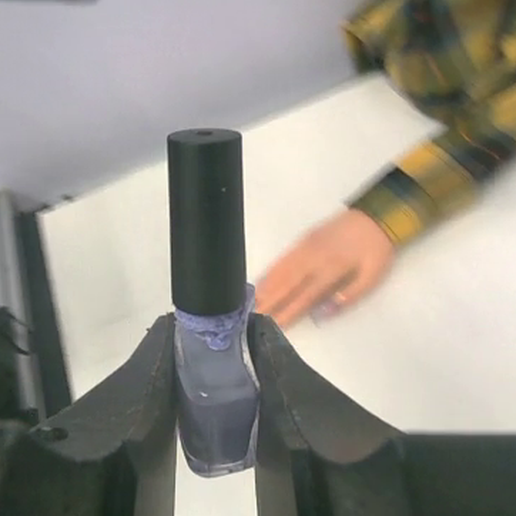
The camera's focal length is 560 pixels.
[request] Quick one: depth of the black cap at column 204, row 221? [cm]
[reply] 10.1 cm
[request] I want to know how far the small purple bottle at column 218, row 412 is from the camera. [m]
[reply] 0.110 m
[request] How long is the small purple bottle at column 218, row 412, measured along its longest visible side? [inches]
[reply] 2.8 in
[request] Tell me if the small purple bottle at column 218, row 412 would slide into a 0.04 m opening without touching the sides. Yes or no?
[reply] yes
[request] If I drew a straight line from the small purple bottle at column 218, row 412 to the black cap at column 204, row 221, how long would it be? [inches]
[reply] 1.5 in
